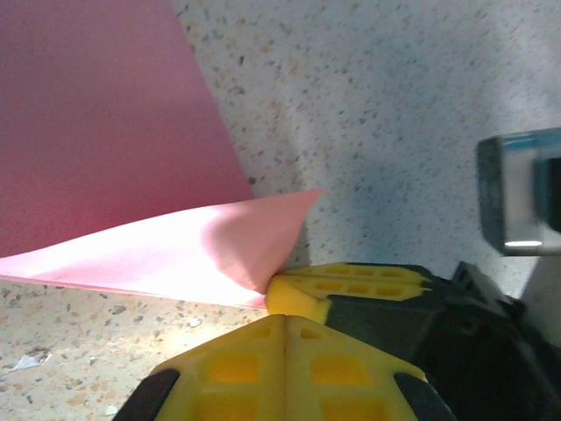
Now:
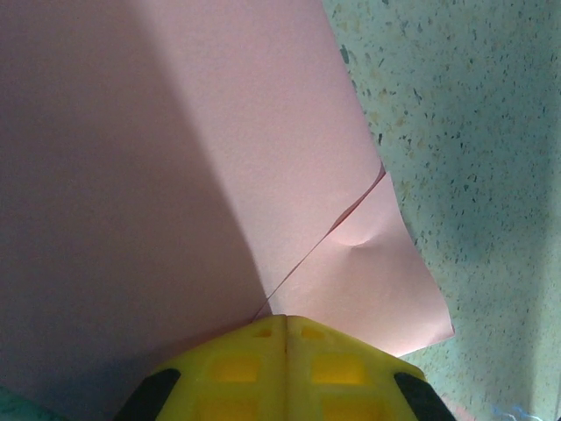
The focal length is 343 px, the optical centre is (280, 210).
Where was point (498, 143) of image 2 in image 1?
[405, 86]
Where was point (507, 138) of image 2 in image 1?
[418, 83]
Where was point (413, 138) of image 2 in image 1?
[283, 65]
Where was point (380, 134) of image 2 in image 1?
[242, 57]
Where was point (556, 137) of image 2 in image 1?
[497, 93]
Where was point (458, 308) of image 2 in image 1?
[364, 235]
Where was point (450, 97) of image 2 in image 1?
[330, 35]
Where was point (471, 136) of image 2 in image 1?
[363, 74]
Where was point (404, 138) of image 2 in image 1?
[272, 64]
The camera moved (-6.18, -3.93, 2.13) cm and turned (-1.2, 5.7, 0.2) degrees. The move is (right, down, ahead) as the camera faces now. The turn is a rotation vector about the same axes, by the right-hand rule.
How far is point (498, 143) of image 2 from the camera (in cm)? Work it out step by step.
In image 1: (405, 86)
Lens distortion: small
Without the rotation = (405, 86) rotated by (1.2, -5.7, -0.2) degrees = (368, 81)
Parallax in x = 368 - 498 = -130 px
Pixels from centre = 368 - 280 = 88 px
Depth = (focal length * move right - pixels from centre * move ahead) / parallax = (343 * (-6.18) - 88 * 2.13) / (-130) = (-2119.74 - 187.44) / (-130) = -2307.18 / (-130) = 17.7 cm
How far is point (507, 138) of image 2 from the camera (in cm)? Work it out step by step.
In image 1: (418, 83)
Lens distortion: small
Without the rotation = (418, 83) rotated by (1.2, -5.7, -0.2) degrees = (380, 79)
Parallax in x = 380 - 507 = -127 px
Pixels from centre = 380 - 280 = 100 px
Depth = (focal length * move right - pixels from centre * move ahead) / parallax = (343 * (-6.18) - 100 * 2.13) / (-127) = (-2119.74 - 213) / (-127) = -2332.74 / (-127) = 18.4 cm
